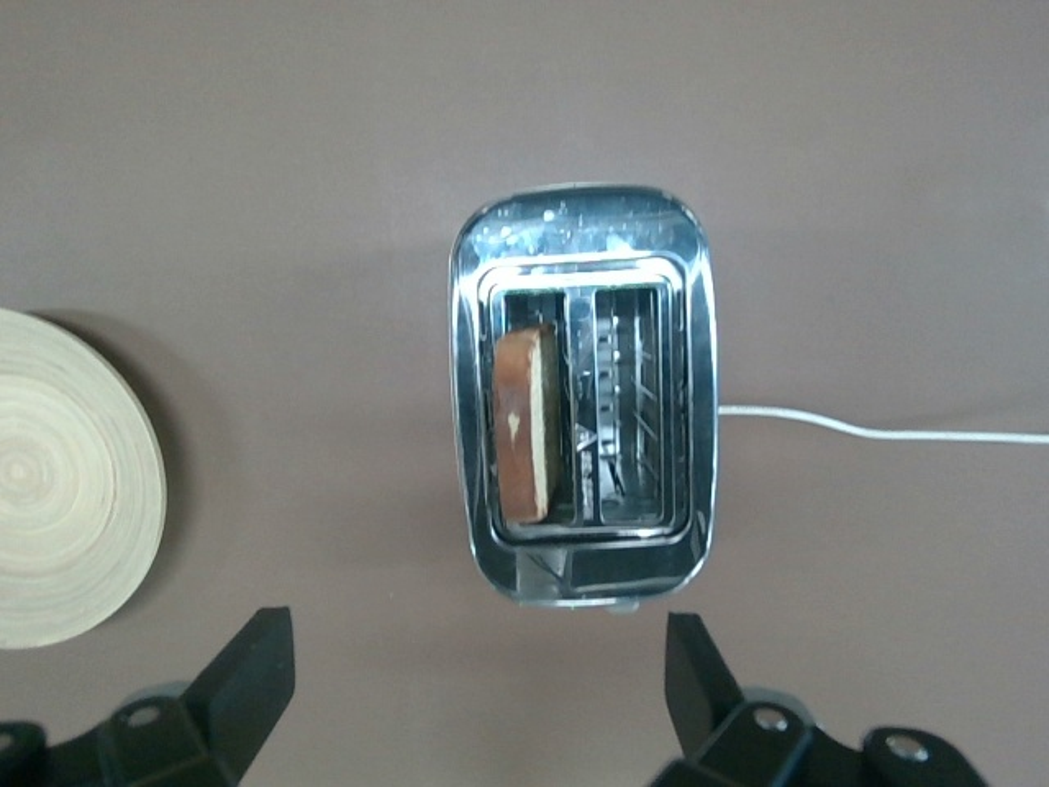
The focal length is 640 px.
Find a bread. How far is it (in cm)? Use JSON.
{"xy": [526, 389], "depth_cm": 31.7}
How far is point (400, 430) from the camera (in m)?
0.561
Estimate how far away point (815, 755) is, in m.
0.100
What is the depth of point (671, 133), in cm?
51.9
